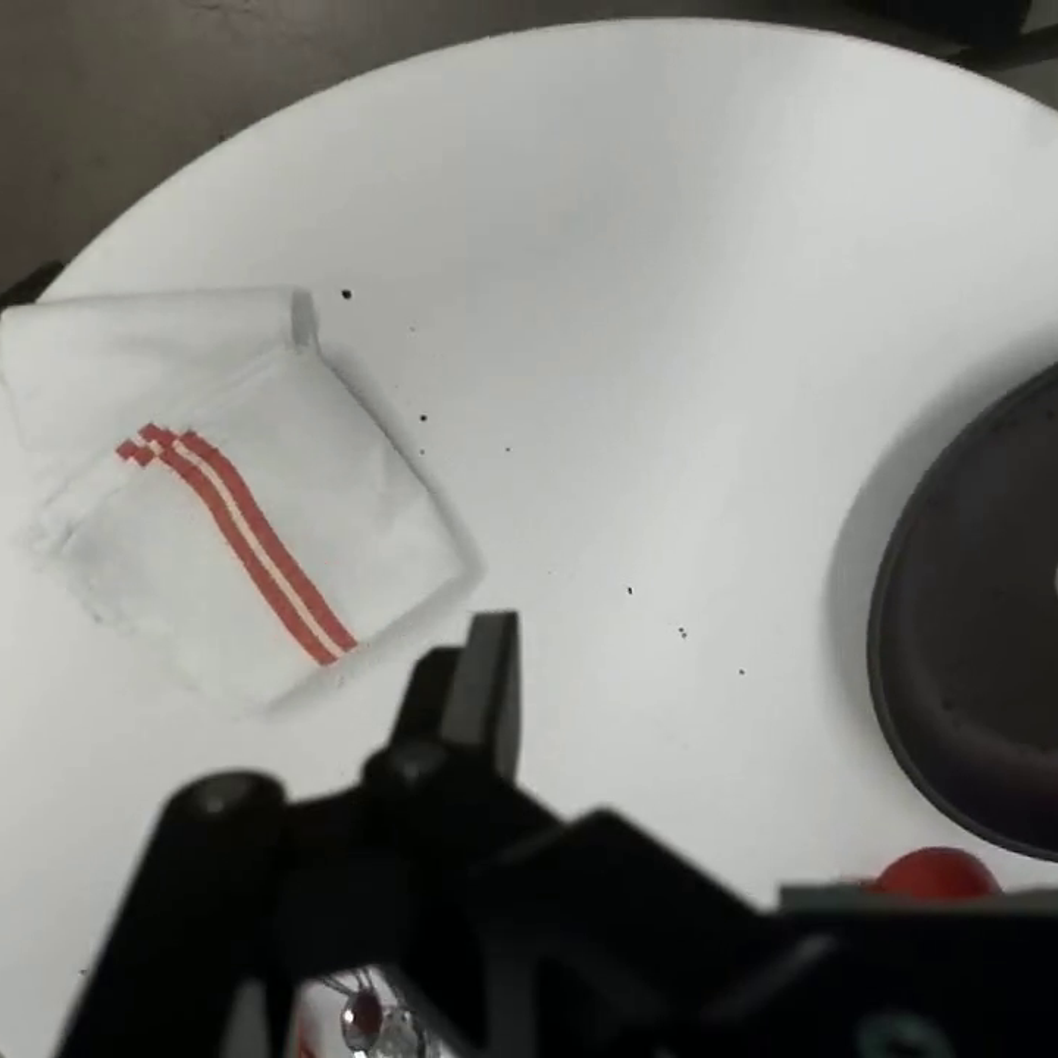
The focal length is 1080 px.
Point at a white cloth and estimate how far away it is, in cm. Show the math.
Location: (237, 531)
Opposite edges: (94, 298), (319, 669)
Size in the image = sqrt((319 - 94)**2 + (669 - 298)**2) = 434 px
Physical size ~ 21.8 cm
Depth = focal length * physical size / size in the image = 1080 * 21.8 / 434 = 54.2 cm
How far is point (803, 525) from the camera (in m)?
0.596
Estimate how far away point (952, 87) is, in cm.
52.4
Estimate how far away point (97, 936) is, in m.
0.673
